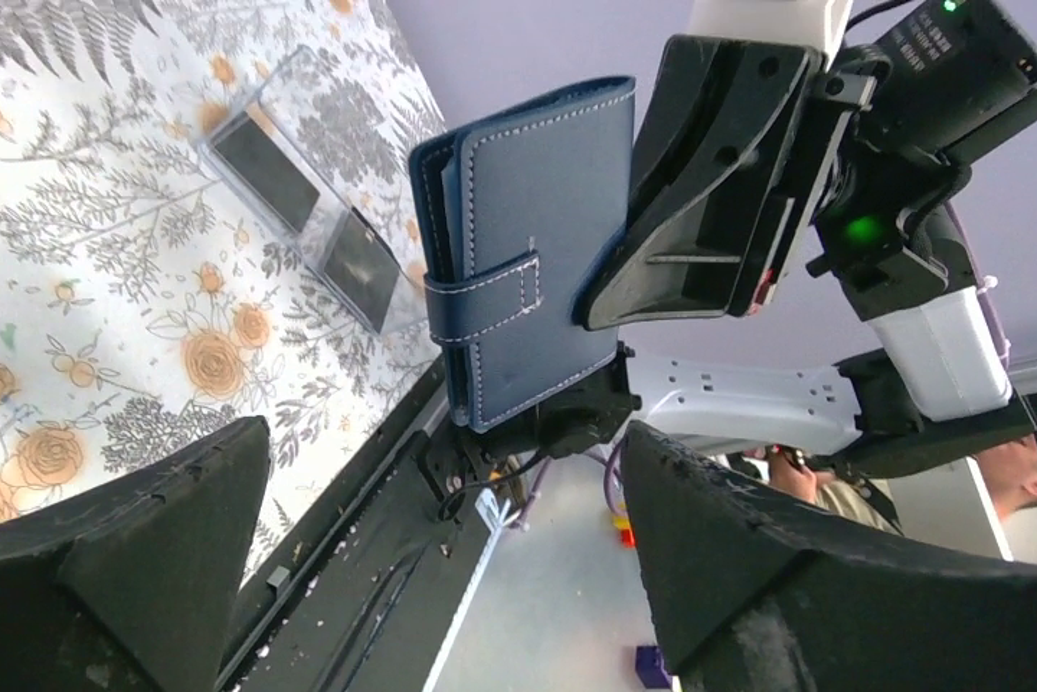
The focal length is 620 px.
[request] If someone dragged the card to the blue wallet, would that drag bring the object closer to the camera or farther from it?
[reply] Closer.
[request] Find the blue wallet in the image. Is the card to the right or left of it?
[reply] Left.
